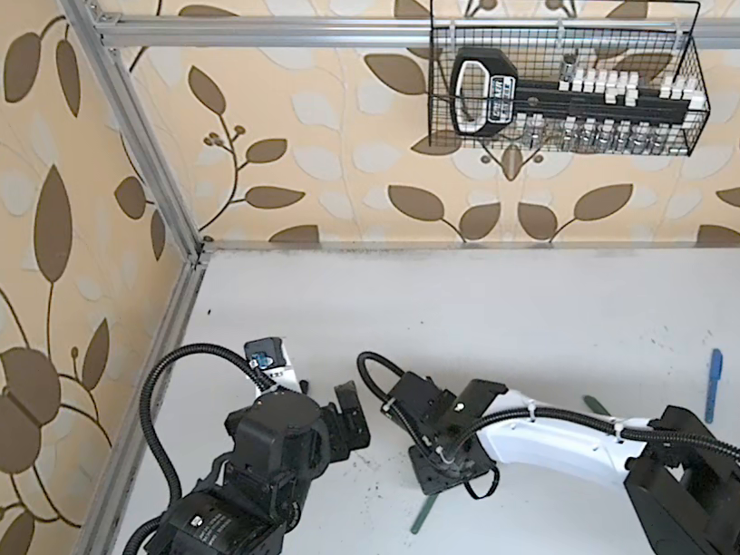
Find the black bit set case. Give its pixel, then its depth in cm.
(579, 109), 84.6 cm
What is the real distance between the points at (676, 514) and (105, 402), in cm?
82.8
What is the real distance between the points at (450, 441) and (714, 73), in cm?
69.8
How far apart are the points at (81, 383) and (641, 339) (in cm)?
84.3
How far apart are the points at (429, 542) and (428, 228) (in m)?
0.573
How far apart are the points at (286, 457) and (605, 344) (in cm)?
65.2
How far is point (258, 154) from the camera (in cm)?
111.0
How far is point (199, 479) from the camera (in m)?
0.578
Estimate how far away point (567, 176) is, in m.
1.138
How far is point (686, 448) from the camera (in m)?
0.561
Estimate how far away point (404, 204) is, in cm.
119.3
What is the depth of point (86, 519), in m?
0.954
